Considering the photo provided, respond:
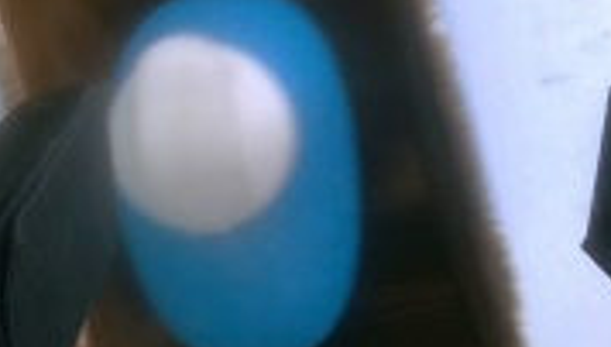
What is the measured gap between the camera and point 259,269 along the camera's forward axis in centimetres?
14.3

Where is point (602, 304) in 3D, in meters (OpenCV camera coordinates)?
(0.121, 0.053, 0.314)

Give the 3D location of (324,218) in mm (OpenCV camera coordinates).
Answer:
(3, 8, 146)

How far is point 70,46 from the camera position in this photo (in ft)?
0.64

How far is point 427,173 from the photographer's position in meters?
0.30

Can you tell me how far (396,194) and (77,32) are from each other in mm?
155

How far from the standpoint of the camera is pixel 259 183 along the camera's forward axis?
132 millimetres

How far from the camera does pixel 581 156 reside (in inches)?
12.30

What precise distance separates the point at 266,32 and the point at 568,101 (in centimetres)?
21.2

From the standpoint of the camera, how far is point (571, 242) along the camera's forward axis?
12.38 inches

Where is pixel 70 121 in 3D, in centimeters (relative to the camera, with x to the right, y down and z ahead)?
(-2.8, -0.6, 8.9)

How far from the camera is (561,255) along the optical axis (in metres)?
0.32

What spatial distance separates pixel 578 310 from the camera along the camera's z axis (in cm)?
31.5

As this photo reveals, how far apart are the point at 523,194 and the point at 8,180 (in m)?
0.27

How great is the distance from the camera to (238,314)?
0.15 metres

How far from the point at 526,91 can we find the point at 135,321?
196 millimetres

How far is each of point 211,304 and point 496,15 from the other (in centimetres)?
21.4
